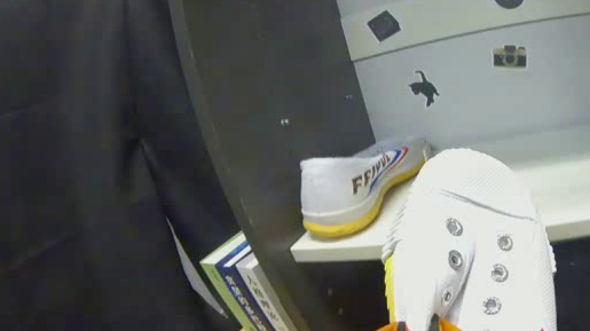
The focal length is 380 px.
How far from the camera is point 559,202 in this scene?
213 millimetres

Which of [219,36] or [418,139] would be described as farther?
[418,139]

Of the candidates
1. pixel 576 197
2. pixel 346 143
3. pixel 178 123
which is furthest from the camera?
pixel 178 123

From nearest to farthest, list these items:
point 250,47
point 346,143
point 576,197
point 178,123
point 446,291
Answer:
point 446,291 < point 576,197 < point 250,47 < point 346,143 < point 178,123

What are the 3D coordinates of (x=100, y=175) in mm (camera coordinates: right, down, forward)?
(-493, 24, 841)

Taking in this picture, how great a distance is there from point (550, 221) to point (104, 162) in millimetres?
926

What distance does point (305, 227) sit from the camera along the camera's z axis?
29.7 cm

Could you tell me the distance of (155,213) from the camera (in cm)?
90.4

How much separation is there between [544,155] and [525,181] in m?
0.076

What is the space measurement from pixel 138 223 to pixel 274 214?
70.2 cm

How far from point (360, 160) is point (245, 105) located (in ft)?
0.342

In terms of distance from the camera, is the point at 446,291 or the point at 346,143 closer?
the point at 446,291

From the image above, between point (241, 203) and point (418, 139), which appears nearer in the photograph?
point (241, 203)

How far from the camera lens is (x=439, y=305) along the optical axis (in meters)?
0.128

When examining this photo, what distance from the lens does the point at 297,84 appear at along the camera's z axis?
0.366 m

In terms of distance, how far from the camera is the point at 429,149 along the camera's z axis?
16.24 inches

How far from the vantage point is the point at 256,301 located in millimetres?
449

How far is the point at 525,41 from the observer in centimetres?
37.4

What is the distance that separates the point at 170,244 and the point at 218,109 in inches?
29.24

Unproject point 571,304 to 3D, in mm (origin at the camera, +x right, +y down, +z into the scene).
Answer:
(276, 173, 289)

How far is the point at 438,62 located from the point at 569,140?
0.203 m

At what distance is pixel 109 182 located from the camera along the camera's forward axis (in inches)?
33.59

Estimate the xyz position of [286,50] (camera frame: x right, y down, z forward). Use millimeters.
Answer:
(-14, -128, 360)
